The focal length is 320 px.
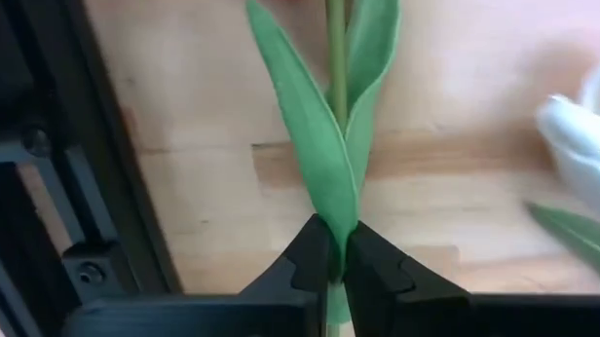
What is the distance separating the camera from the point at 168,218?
0.127 meters

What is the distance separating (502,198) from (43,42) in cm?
14.9

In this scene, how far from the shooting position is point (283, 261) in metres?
0.071

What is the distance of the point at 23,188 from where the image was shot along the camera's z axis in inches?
4.70

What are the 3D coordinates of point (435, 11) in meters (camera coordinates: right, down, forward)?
(0.038, -0.044, 0.088)

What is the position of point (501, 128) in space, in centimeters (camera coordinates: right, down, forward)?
(6.3, -1.3, 9.7)

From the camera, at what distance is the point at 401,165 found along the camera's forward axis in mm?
106

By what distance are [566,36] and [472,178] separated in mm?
47

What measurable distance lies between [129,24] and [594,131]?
0.136 m

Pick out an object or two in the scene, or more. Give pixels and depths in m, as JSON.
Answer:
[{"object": "white tulip", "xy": [581, 141], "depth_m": 0.080}, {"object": "stem", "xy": [338, 63], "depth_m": 0.090}]

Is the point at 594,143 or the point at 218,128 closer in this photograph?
the point at 594,143

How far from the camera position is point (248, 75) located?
10.2 centimetres

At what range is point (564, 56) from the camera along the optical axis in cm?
8.8

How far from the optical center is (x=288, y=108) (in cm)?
9.4

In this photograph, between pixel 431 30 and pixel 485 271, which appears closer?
pixel 431 30

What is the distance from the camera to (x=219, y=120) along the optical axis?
109 mm

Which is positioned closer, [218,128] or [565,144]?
[565,144]

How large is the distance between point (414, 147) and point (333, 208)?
0.034 metres
